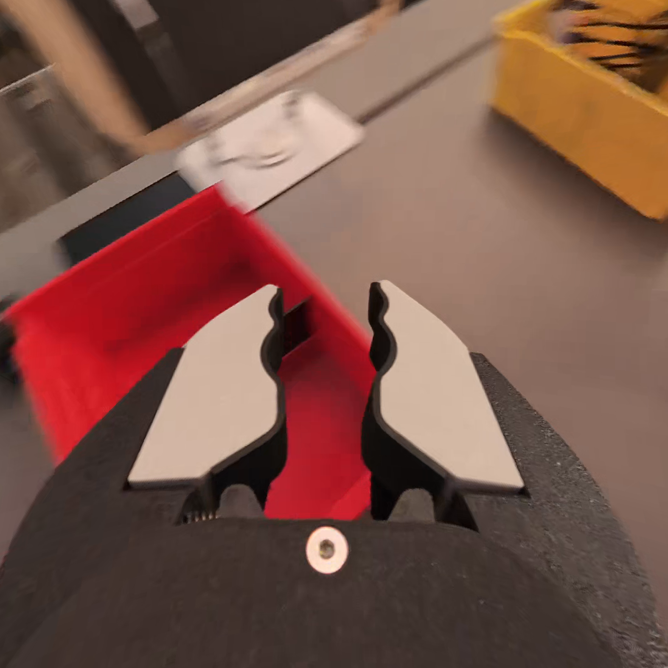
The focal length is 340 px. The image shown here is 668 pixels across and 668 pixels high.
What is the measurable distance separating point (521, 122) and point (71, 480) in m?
0.578

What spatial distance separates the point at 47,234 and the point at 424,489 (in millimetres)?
571

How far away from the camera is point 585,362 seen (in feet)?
1.090

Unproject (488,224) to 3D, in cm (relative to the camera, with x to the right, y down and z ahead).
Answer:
(18.2, -13.3, 39.7)

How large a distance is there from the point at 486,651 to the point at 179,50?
382mm

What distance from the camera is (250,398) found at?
3.12 inches

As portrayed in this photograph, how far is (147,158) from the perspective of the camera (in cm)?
48.1

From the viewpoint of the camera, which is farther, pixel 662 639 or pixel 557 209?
pixel 557 209

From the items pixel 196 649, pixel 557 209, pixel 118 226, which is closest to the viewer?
pixel 196 649

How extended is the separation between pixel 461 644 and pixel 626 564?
0.102ft

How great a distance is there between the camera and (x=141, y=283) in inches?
13.21

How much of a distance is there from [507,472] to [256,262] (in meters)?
0.346

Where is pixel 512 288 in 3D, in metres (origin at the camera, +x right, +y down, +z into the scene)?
(0.190, -0.051, 0.365)

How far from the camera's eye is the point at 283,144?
0.454 meters

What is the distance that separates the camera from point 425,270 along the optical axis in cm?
38.1

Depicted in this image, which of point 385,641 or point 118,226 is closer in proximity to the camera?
point 385,641

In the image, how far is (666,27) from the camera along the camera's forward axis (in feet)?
1.237

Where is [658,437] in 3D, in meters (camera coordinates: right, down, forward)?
(0.279, 0.087, 0.305)

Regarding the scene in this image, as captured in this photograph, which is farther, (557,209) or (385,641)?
(557,209)

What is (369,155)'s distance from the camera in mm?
452

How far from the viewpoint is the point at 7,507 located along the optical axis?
323 millimetres

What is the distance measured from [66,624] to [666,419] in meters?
0.420

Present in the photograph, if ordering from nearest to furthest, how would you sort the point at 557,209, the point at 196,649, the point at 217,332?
the point at 196,649, the point at 217,332, the point at 557,209
